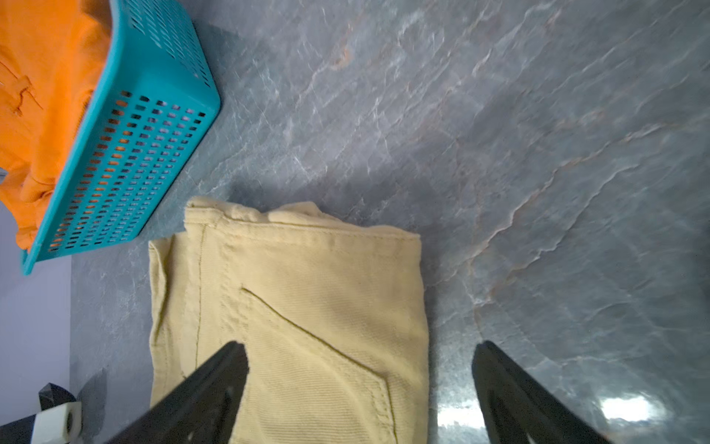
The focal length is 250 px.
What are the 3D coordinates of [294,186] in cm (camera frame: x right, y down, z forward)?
(-5.3, -2.8, 22.2)

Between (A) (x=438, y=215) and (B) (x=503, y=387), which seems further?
(A) (x=438, y=215)

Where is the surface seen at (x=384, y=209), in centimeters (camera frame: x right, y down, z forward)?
(2.1, -0.7, 17.8)

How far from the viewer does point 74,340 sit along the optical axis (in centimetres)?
49.8

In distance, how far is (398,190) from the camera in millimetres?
174

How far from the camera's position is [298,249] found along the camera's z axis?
16.2cm

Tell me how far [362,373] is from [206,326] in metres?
0.15

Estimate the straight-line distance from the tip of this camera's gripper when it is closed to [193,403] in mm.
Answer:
52

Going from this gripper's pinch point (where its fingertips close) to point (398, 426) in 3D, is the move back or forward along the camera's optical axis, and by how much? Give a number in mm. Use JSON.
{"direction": "forward", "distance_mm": 36}

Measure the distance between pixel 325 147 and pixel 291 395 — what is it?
171 millimetres

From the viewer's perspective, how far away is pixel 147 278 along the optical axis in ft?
1.15

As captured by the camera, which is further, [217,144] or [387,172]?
[217,144]

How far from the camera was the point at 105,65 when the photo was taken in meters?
0.19

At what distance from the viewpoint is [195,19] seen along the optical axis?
1.131 ft

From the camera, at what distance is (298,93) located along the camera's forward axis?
9.04 inches

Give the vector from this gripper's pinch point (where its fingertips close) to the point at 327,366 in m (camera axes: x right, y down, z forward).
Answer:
(-0.017, 0.032, 0.055)

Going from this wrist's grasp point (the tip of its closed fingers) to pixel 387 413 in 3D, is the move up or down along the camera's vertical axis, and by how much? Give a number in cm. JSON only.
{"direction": "down", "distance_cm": 4.7}

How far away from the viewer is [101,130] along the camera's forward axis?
223mm

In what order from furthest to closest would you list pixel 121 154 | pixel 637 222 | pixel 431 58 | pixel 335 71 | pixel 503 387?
pixel 121 154 > pixel 335 71 > pixel 431 58 > pixel 637 222 > pixel 503 387

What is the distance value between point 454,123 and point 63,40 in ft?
1.15

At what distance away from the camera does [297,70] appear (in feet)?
0.77

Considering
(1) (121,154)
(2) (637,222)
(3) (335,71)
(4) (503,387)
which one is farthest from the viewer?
(1) (121,154)

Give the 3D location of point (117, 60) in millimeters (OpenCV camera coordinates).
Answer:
(-182, -114, 191)

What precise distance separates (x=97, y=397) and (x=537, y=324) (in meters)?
0.64

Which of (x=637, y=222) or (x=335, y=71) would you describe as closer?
(x=637, y=222)

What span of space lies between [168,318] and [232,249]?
0.14m

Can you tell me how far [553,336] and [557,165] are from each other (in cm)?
8.3
